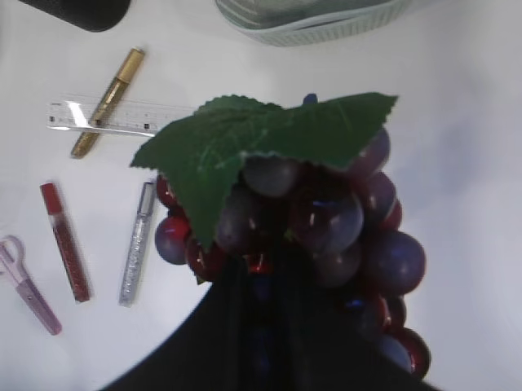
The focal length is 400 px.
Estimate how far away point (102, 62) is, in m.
0.411
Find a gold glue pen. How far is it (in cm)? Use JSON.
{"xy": [112, 95], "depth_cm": 39.8}
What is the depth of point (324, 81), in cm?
35.3
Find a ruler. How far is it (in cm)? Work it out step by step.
Location: (134, 118)
Edges: (118, 133), (121, 101)
Size in pixels = √((121 − 118)² + (133 − 101)²) = 32 px
Actual size ≈ 3.3 cm
Depth = focal length × actual size ÷ size in pixels = 400 × 3.3 ÷ 32 = 41.2 cm
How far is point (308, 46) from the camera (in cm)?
35.5
